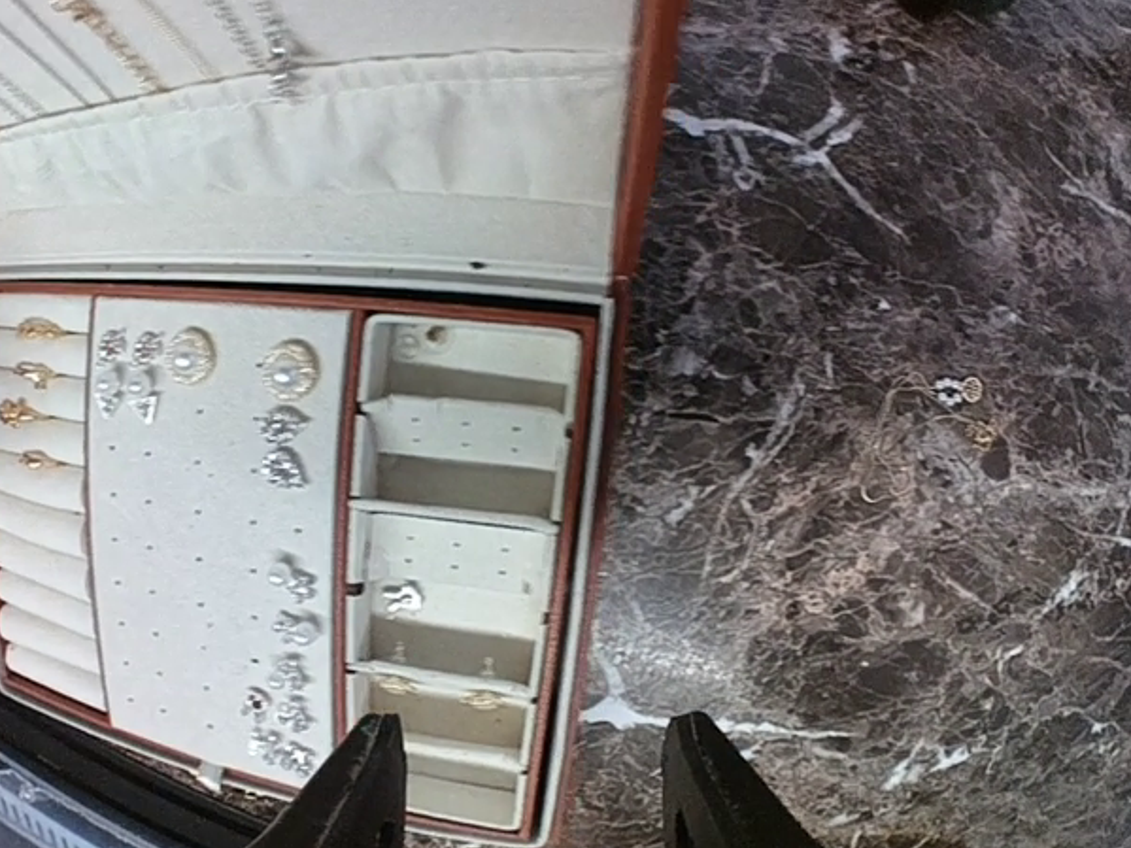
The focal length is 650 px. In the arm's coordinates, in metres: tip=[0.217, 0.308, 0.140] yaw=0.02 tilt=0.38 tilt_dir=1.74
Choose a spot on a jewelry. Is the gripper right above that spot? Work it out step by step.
Jewelry: pixel (291, 363)
Spot straight below the gripper: (551, 601)
Gap right in the image ~ -0.068 m
Gap up in the image ~ 0.061 m
Image right, in the arm's axes = (cos(yaw), sin(yaw)) = (cos(0.02), sin(0.02)) = (1.000, 0.020)
Image up, in the arm's axes = (-sin(yaw), cos(yaw)) = (-0.020, 1.000)
Move = gap right * image right + gap up * image up = -0.068 * (1.000, 0.020) + 0.061 * (-0.020, 1.000) = (-0.069, 0.060) m
Goal = tip + move = (0.217, 0.308) + (-0.069, 0.060) = (0.148, 0.368) m
Distance to move = sqrt((-0.069)**2 + 0.060**2) = 0.091 m
Lined up (within 0.02 m)? 0.091 >= 0.02, so no
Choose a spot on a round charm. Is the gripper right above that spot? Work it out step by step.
Round charm: pixel (191, 359)
Spot straight below the gripper: (551, 601)
Gap right in the image ~ -0.100 m
Gap up in the image ~ 0.064 m
Image right, in the arm's axes = (cos(yaw), sin(yaw)) = (cos(0.02), sin(0.02)) = (1.000, 0.020)
Image up, in the arm's axes = (-sin(yaw), cos(yaw)) = (-0.020, 1.000)
Move = gap right * image right + gap up * image up = -0.100 * (1.000, 0.020) + 0.064 * (-0.020, 1.000) = (-0.101, 0.062) m
Goal = tip + move = (0.217, 0.308) + (-0.101, 0.062) = (0.116, 0.370) m
Distance to move = sqrt((-0.101)**2 + 0.062**2) = 0.119 m
Lined up (within 0.02 m)? 0.119 >= 0.02, so no
